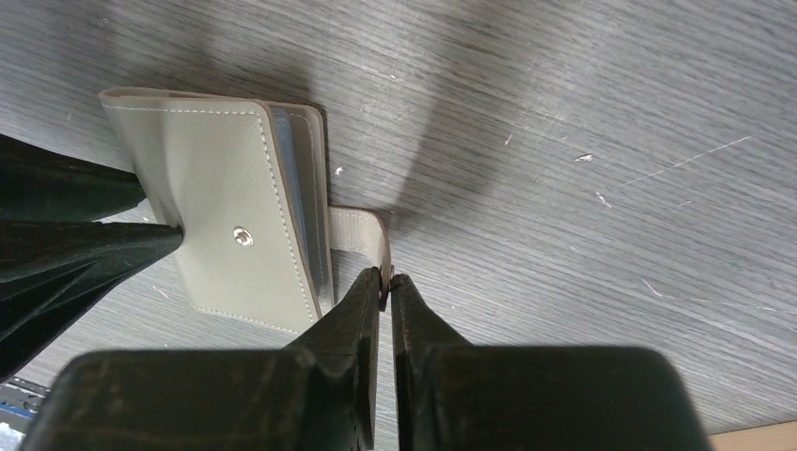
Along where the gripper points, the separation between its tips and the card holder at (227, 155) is 0.02 meters.
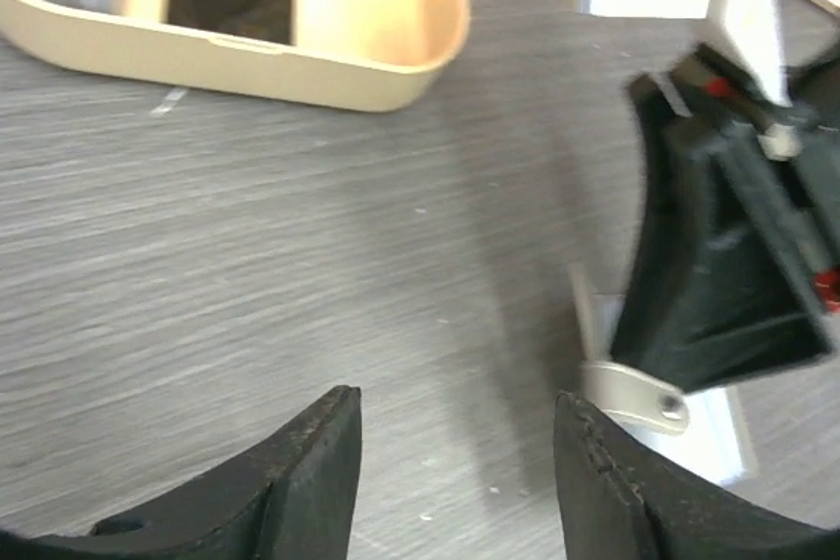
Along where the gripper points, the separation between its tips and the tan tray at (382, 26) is 0.22 meters.
